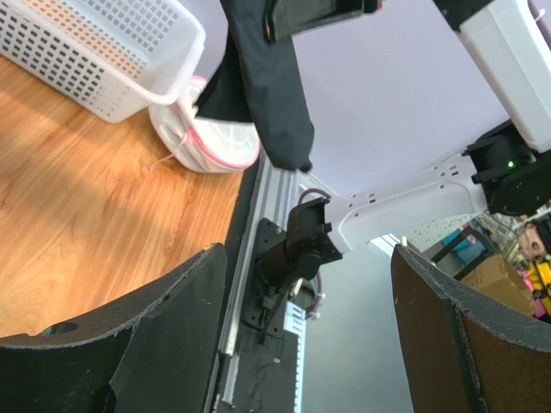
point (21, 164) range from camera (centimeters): 45.7
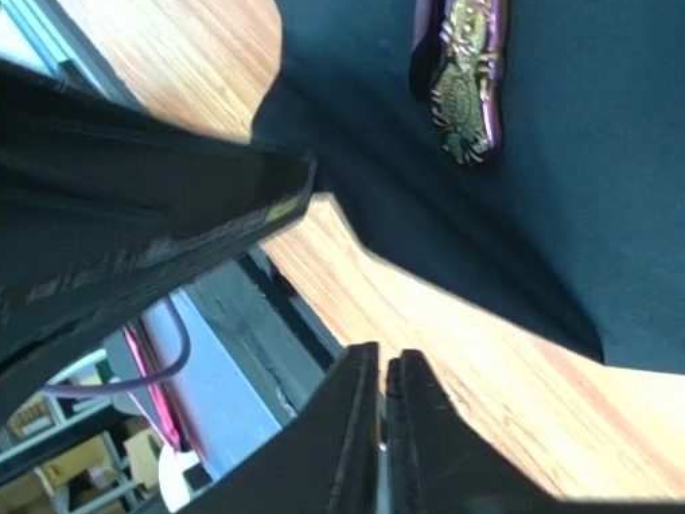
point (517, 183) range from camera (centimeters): 22.4
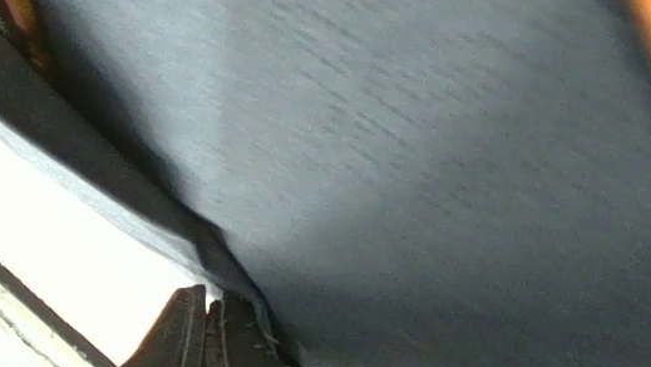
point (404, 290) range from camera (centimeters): 10.2
